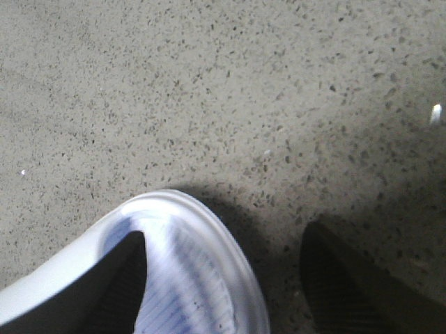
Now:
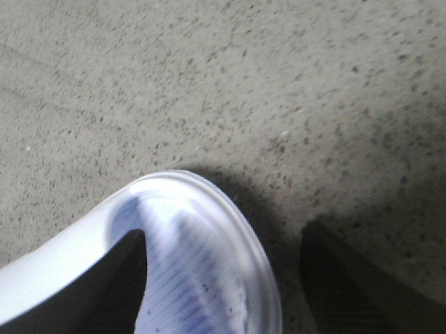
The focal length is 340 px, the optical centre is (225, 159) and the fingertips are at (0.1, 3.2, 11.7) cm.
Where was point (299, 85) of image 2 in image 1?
[280, 105]
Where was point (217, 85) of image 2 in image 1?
[202, 106]
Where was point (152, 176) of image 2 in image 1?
[143, 196]
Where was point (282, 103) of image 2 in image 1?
[264, 122]
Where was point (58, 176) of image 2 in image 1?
[52, 199]
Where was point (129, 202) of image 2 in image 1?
[121, 223]
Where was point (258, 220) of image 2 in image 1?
[244, 239]
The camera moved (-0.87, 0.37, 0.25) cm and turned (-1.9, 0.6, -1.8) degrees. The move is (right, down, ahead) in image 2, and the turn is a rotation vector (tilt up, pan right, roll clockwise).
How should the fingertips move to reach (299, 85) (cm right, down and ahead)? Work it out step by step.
In image 1: (280, 105)
Lens distortion: small
With the camera's turn undone = (280, 105) rotated by (1.9, -0.6, 1.8) degrees = (279, 95)
Parallax in x = 279 - 299 = -20 px
Pixels from centre = 279 - 225 = 54 px
Depth = (focal length * move right - pixels from centre * move ahead) / parallax = (340 * (-0.87) - 54 * 0.25) / (-20) = (-295.8 - 13.5) / (-20) = -309.3 / (-20) = 15.5 cm
Right of the camera = (x - centre x) * depth / focal length = (299 - 225) * 15.5 / 340 = 3.4 cm
Down from the camera = (y - centre y) * depth / focal length = (85 - 159) * 15.5 / 340 = -3.4 cm
From the fingertips = (right, down, depth) - fingertips = (3.4, -3.4, 15.5) - (0.1, 3.2, 11.7) = (3.3, -6.6, 3.8) cm
Is that point where the fingertips would close? no
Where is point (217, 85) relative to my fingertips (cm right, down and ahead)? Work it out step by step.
In image 1: (202, 106)
Lens distortion: small
With the camera's turn undone = (202, 106) rotated by (1.9, -0.6, 1.8) degrees = (200, 94)
Parallax in x = 200 - 217 = -17 px
Pixels from centre = 200 - 225 = -25 px
Depth = (focal length * move right - pixels from centre * move ahead) / parallax = (340 * (-0.87) - (-25) * 0.25) / (-17) = (-295.8 - (-6.25)) / (-17) = -289.55 / (-17) = 17.0 cm
Right of the camera = (x - centre x) * depth / focal length = (217 - 225) * 17.0 / 340 = -0.4 cm
Down from the camera = (y - centre y) * depth / focal length = (85 - 159) * 17.0 / 340 = -3.7 cm
From the fingertips = (right, down, depth) - fingertips = (-0.4, -3.7, 17.0) - (0.1, 3.2, 11.7) = (-0.5, -6.9, 5.3) cm
Is that point where the fingertips would close? no
